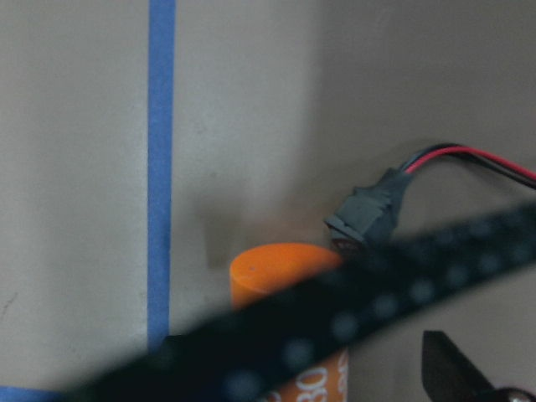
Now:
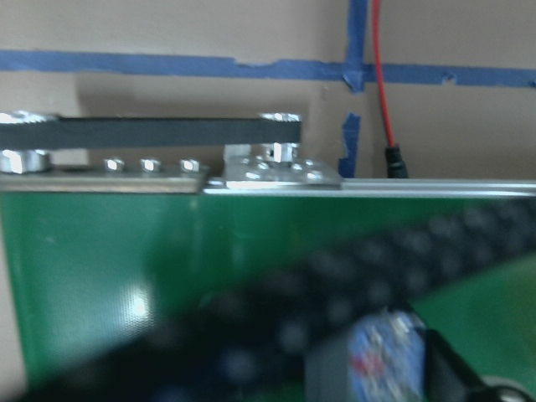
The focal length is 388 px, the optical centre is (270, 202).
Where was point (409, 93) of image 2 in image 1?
out of view
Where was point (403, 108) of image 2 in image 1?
out of view
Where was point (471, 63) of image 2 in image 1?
out of view
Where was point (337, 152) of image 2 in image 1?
out of view
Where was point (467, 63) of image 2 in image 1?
out of view
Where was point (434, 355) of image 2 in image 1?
on the gripper
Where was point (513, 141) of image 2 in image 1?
out of view
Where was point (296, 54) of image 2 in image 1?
out of view
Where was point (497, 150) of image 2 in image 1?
out of view
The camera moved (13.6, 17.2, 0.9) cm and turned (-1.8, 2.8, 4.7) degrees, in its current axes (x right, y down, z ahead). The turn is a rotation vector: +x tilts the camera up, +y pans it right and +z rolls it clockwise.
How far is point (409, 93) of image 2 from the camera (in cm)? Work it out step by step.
Match in image 1: out of view, so can't triangulate
Depth ~ 21.1 cm
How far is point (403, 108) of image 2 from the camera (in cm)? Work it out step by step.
Match in image 1: out of view, so can't triangulate
Depth ~ 21.3 cm
